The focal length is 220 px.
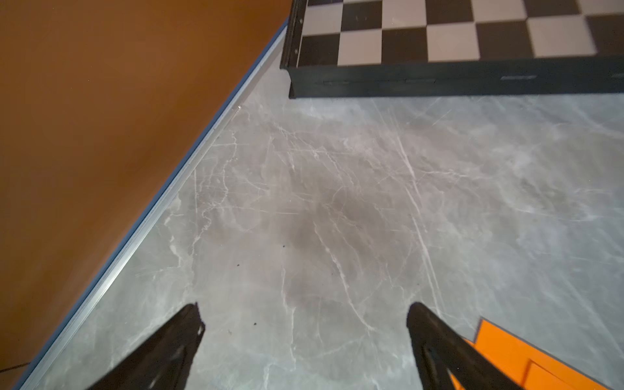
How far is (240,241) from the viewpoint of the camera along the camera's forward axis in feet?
0.624

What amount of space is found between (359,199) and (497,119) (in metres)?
0.135

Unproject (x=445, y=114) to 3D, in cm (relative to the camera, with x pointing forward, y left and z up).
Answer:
(19.5, -12.6, 6.5)

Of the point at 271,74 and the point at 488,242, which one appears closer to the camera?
the point at 488,242

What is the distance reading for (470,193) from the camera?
0.562 ft

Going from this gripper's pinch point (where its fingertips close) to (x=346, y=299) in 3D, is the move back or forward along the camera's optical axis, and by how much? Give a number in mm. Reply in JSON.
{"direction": "forward", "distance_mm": 68}

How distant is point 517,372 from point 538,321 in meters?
0.033

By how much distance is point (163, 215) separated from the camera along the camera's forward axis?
211 millimetres

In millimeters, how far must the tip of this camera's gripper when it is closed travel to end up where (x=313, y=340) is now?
81

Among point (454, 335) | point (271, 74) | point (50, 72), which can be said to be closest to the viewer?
point (454, 335)

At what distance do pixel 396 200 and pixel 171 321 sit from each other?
0.534ft

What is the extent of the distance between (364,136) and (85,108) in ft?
0.747

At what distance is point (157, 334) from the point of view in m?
0.074

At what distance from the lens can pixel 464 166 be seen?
17.8 centimetres

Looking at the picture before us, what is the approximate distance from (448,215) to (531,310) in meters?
0.072

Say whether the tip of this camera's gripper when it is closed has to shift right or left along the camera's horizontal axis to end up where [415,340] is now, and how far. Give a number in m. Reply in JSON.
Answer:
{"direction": "right", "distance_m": 0.048}

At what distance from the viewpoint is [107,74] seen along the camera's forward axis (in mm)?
172

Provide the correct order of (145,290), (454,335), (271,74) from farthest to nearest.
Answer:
(271,74), (145,290), (454,335)

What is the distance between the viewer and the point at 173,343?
0.075 m

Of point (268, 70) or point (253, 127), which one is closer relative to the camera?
point (253, 127)

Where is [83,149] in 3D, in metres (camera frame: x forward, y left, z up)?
(0.176, 0.179, 0.032)

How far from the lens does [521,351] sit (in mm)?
137

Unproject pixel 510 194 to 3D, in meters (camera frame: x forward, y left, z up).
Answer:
(0.166, -0.156, -0.002)

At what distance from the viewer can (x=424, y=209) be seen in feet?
0.569

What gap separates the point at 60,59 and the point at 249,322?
22.0 centimetres

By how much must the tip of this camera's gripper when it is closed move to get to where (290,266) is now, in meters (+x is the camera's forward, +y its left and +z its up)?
(0.082, 0.012, -0.006)

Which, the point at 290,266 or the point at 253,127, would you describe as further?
the point at 253,127
